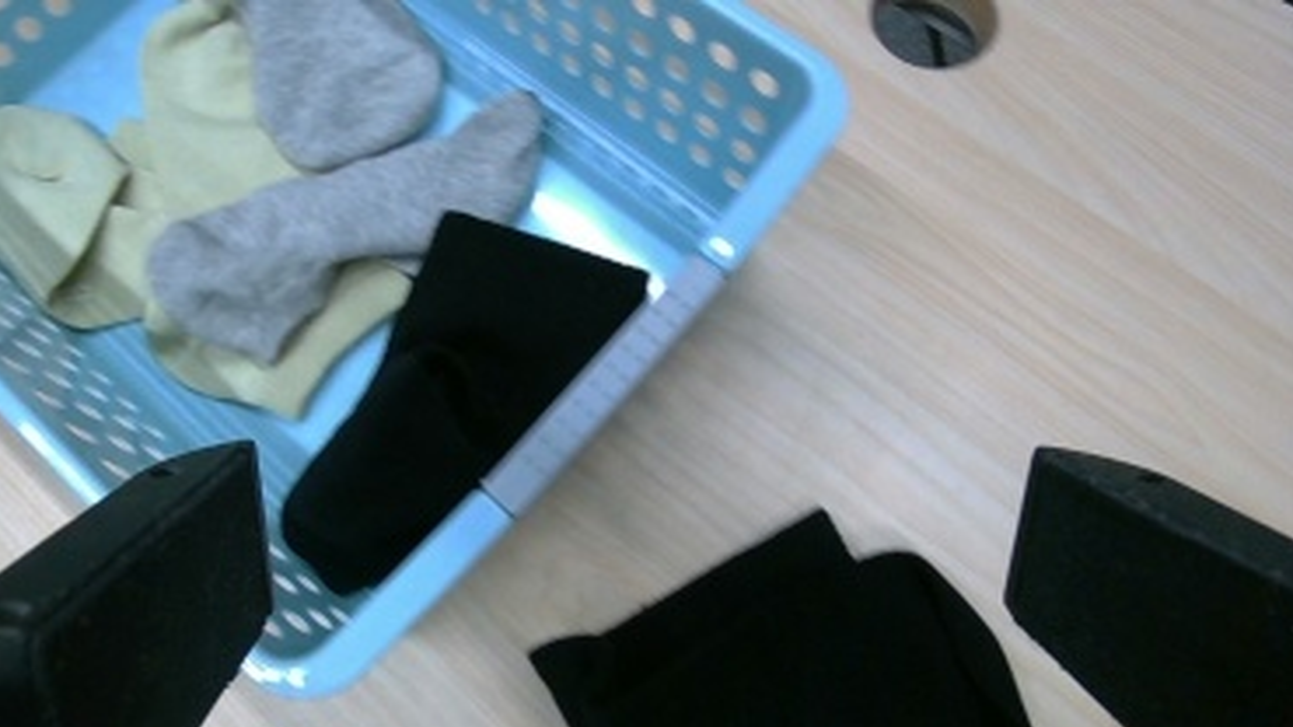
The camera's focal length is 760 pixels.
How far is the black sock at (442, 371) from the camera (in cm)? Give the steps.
Actual size ≈ 13.1 cm
Edges: (288, 544), (556, 244)
Size in the image = sqrt((556 - 288)^2 + (544 - 244)^2) = 402 px
Distance from the camera = focal length * actual size / size in the image = 760 * 13.1 / 402 = 24.8 cm
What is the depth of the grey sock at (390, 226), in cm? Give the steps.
Actual size ≈ 13.8 cm
Edges: (168, 313), (536, 170)
Size in the image = sqrt((536 - 168)^2 + (313 - 170)^2) = 395 px
Distance from the camera = focal length * actual size / size in the image = 760 * 13.8 / 395 = 26.6 cm
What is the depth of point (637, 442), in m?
0.263
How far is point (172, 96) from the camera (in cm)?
30.2
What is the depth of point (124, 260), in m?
0.284
